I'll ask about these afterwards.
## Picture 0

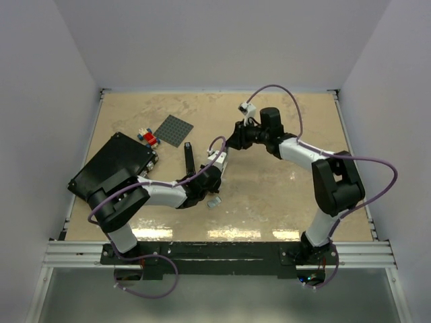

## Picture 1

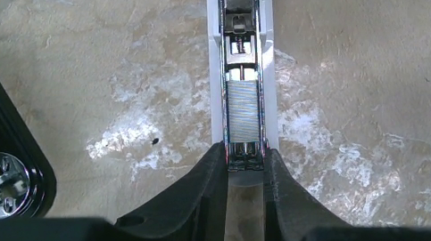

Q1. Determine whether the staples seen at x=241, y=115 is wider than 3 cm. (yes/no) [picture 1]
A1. no

